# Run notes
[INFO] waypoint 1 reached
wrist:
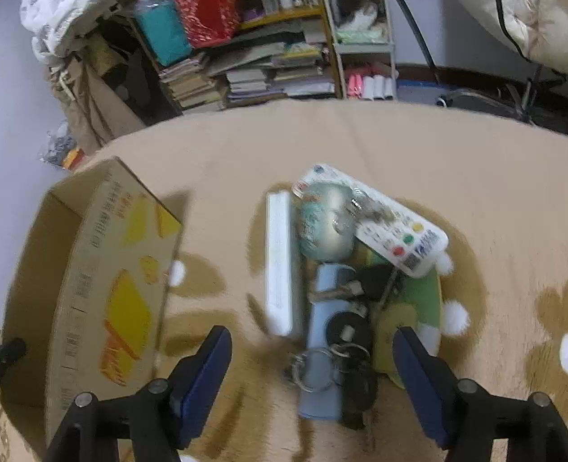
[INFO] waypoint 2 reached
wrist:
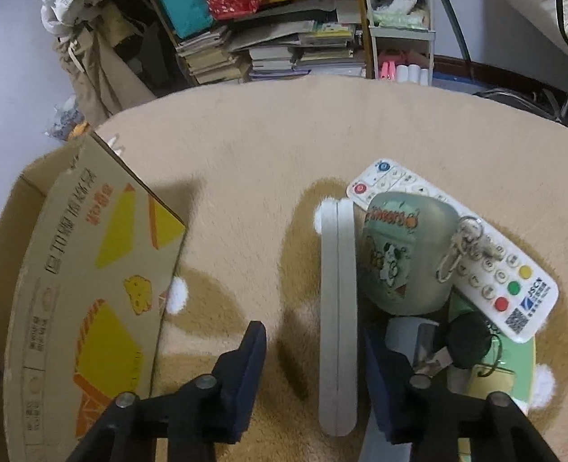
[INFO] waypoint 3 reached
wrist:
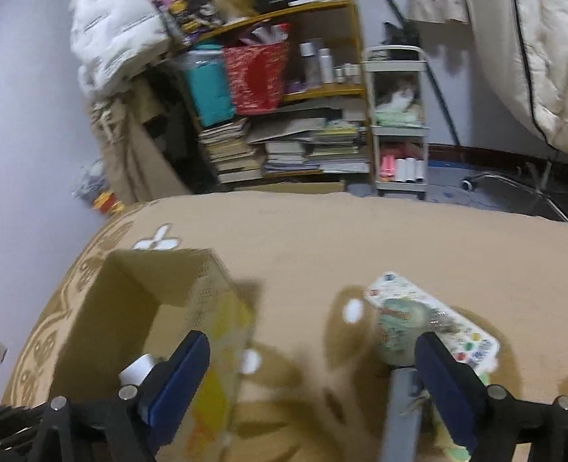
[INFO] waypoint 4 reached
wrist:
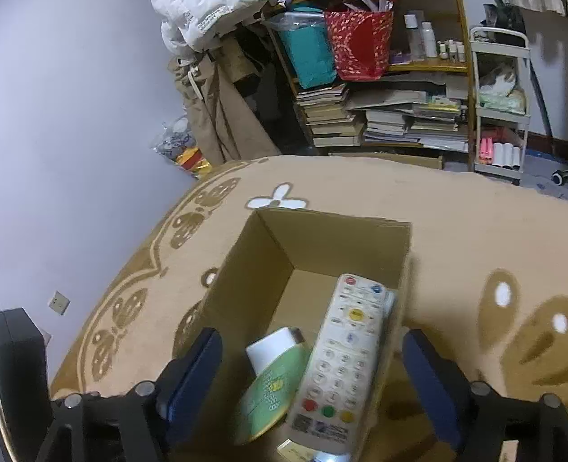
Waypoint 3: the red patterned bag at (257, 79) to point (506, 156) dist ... 1125 mm
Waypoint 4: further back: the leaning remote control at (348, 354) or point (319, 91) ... point (319, 91)
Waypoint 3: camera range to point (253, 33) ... 703 mm
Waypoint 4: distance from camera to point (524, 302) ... 197 mm
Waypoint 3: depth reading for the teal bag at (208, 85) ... 875 mm
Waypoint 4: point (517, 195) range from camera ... 284 mm
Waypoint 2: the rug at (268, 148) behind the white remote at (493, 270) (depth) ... 120 mm
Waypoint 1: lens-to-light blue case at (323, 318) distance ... 175 mm
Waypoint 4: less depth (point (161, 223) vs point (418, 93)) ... point (161, 223)
